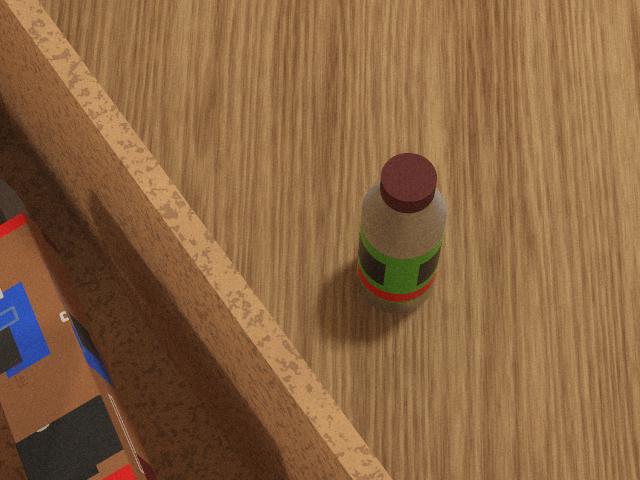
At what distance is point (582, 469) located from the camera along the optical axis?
0.83m

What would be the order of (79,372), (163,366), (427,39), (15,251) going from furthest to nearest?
1. (427,39)
2. (163,366)
3. (15,251)
4. (79,372)

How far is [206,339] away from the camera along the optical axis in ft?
2.37

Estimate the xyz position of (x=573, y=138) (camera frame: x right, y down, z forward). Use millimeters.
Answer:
(163, -65, 935)

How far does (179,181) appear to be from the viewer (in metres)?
0.92

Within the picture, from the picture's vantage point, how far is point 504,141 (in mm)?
934

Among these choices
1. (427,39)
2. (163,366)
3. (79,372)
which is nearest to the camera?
(79,372)

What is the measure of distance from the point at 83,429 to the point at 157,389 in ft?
0.58

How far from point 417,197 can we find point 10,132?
29.0 cm

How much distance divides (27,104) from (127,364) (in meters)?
0.16

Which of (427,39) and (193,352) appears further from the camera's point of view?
(427,39)

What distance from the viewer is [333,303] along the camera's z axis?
88.0 cm

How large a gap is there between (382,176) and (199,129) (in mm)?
195

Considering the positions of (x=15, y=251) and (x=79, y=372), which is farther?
(x=15, y=251)

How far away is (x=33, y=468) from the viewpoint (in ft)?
2.21

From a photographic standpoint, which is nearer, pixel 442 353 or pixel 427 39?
pixel 442 353

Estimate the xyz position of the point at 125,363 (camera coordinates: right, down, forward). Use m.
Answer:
(-0.114, 0.073, 0.857)

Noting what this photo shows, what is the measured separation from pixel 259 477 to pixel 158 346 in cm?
10.9

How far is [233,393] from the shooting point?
2.416 feet

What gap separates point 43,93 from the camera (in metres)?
0.75

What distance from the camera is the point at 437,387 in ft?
2.81

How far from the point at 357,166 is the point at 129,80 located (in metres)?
0.16

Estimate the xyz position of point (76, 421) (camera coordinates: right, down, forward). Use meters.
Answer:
(-0.113, 0.084, 0.678)
